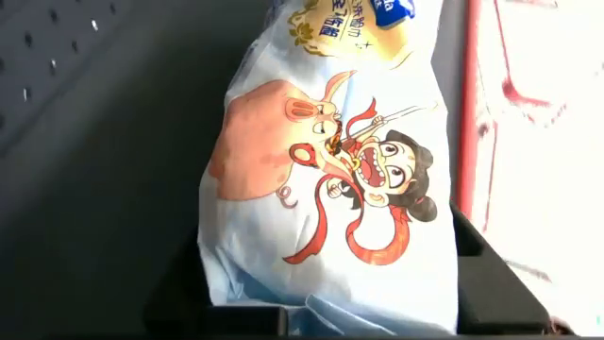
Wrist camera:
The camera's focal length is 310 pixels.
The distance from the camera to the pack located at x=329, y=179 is 7.1 cm.
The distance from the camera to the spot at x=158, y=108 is 23.7 cm.
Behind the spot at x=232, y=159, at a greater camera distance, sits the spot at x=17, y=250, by 10.2 cm.
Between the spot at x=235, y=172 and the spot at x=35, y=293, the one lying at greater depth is the spot at x=35, y=293.
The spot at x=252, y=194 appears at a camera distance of 7.0 cm.
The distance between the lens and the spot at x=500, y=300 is 6.6 cm.
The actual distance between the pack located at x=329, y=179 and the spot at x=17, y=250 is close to 20.2 cm.
